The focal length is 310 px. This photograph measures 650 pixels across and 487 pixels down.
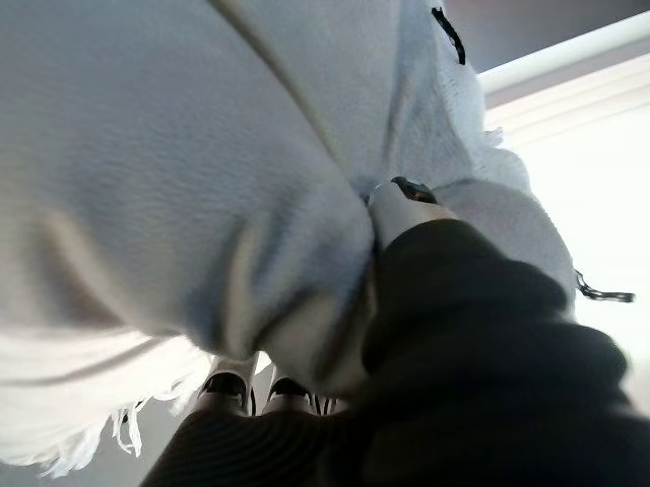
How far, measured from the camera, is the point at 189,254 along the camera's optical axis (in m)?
0.067

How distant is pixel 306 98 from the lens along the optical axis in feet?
0.274

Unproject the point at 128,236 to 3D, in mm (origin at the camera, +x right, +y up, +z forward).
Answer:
(-39, 2, 65)

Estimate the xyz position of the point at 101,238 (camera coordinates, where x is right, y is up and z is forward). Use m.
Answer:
(-0.044, 0.002, 0.064)

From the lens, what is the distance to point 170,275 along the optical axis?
68 mm

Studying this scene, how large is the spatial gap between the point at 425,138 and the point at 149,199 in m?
0.077

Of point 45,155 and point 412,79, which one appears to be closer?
point 45,155

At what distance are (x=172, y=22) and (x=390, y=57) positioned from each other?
0.059 meters

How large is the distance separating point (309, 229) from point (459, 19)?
1.105 metres

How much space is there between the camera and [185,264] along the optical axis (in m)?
0.068

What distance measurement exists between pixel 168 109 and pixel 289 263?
41 mm

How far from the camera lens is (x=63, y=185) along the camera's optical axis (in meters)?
0.061

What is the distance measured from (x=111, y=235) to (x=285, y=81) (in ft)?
0.182

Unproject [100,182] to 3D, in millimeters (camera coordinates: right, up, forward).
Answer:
(-43, 13, 62)

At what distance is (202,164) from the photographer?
6.6 centimetres

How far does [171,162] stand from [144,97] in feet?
0.046

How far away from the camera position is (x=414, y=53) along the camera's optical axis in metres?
0.093

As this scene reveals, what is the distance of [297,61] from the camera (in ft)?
0.265

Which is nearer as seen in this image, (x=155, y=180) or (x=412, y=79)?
(x=155, y=180)

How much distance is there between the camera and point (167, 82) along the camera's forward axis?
6.5 cm
